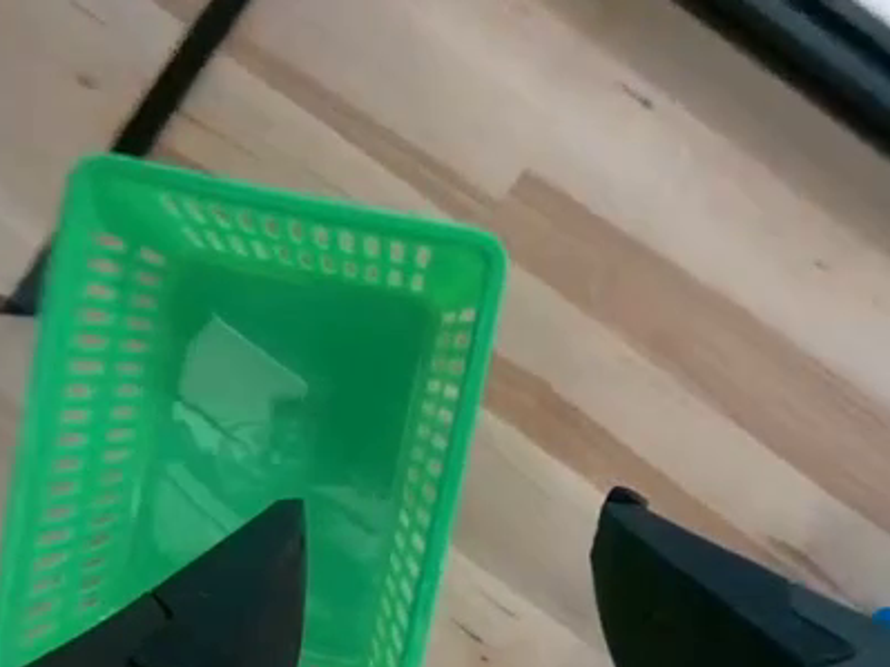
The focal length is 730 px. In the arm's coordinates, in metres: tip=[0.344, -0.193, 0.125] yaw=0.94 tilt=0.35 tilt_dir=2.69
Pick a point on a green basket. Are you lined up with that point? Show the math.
Green basket: pixel (271, 320)
Going straight down, the gripper lands at: (451, 468)
Offset right in the picture ≈ -0.059 m
Offset up in the picture ≈ 0.044 m
Picture right, in the arm's axes = (cos(yaw), sin(yaw)) = (cos(0.94), sin(0.94)) = (0.590, 0.808)
Picture up, in the arm's axes = (-sin(yaw), cos(yaw)) = (-0.808, 0.590)
Move = offset right × picture right + offset up × picture up = -0.059 × (0.590, 0.808) + 0.044 × (-0.808, 0.590) = (-0.070, -0.022) m
Goal = tip + move = (0.344, -0.193) + (-0.070, -0.022) = (0.274, -0.215) m
Distance to move = √((-0.070)² + (-0.022)²) = 0.073 m
Lined up (within 0.02 m)? 0.073 ≥ 0.02, so no
